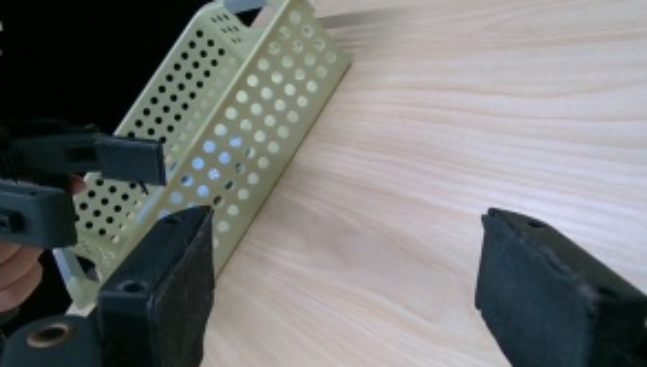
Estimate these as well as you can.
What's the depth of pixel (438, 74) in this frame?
33.6cm
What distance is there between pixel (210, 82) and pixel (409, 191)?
33.0cm
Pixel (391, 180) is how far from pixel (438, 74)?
8.4cm
